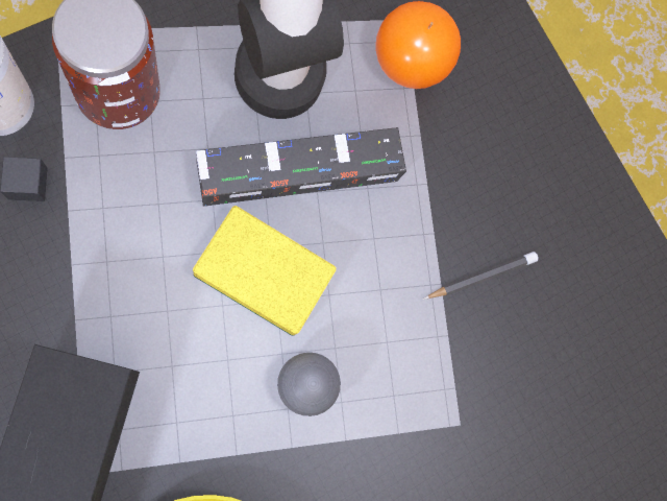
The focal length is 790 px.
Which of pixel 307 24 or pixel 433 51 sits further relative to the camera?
pixel 433 51

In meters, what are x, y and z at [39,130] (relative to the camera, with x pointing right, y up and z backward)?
(-0.276, 0.112, -0.738)

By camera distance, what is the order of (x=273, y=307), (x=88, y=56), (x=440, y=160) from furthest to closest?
(x=440, y=160)
(x=273, y=307)
(x=88, y=56)

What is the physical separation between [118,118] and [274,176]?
0.150 m

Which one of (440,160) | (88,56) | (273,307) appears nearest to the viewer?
(88,56)

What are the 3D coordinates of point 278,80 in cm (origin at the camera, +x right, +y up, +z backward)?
(-5.0, 15.6, -72.6)

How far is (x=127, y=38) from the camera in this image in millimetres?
624

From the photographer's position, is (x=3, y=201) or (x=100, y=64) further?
(x=3, y=201)

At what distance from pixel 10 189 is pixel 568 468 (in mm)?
581

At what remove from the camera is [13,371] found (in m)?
0.698

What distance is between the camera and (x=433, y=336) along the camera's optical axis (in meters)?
0.764

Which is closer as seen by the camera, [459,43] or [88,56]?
[88,56]

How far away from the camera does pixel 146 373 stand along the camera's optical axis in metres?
0.714

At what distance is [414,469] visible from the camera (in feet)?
2.430

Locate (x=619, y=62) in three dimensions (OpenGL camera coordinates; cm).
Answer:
(69.9, 46.0, -192.4)

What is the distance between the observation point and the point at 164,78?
2.508 feet

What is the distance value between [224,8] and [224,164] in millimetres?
177

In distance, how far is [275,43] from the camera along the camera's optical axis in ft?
2.118

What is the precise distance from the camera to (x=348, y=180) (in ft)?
2.435

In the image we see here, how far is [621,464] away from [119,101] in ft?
1.920

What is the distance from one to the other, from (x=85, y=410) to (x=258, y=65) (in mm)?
315

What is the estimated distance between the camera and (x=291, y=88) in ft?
2.446

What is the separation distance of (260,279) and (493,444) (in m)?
0.276
